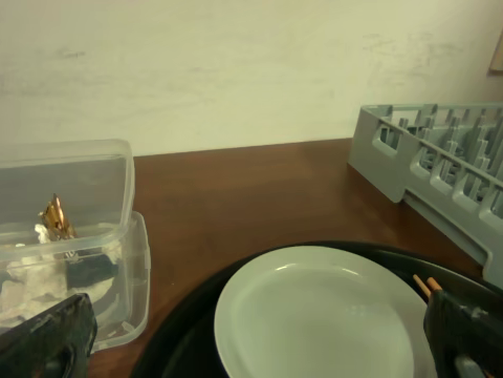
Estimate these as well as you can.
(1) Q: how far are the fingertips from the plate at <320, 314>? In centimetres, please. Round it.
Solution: 24 centimeters.
